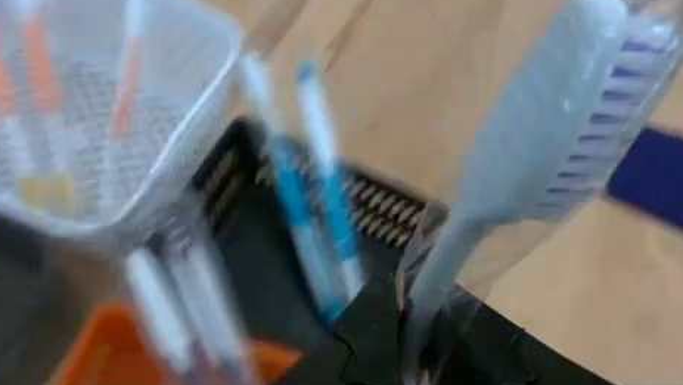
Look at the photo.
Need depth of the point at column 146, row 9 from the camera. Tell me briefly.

I'd estimate 0.292 m.

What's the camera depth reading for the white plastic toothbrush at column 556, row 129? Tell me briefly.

It's 0.068 m away.

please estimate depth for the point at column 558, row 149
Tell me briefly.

Estimated at 0.069 m.

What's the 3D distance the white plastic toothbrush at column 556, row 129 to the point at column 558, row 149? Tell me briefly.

0.003 m

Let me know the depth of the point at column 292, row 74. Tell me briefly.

The depth is 0.377 m.

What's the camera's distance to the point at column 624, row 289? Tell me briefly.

Somewhere near 0.339 m.

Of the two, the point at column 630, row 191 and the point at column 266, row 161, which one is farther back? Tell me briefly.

The point at column 630, row 191 is more distant.

